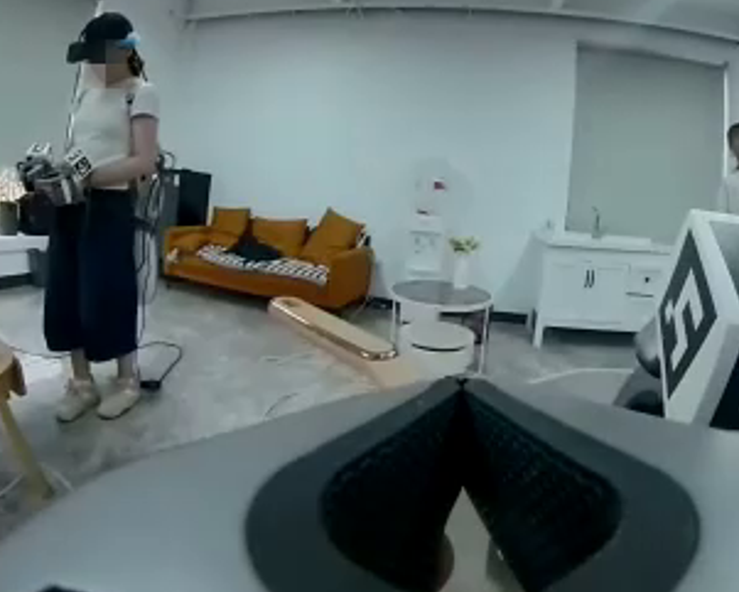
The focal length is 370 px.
For this image, determine the depth of pixel (570, 357). No need to be exact.
Close to 2.3 meters.
Report the depth value at the orange sofa seen at (268, 256). No need to be exact.
Looks like 3.1 meters.
What is the depth value of pixel (553, 276)? No need to be exact.
That's 2.3 meters.
Say the depth of pixel (276, 352). No need to be exact.
The depth is 2.4 meters.
How far away does pixel (479, 298) sit from the point where this was shot? No need to be exact.
That's 2.1 meters.
Is pixel (705, 72) more than 1.6 meters from where the picture was taken?
Yes
Please report the distance between the lens and pixel (514, 227). No need to be exact.
It's about 2.8 meters away.
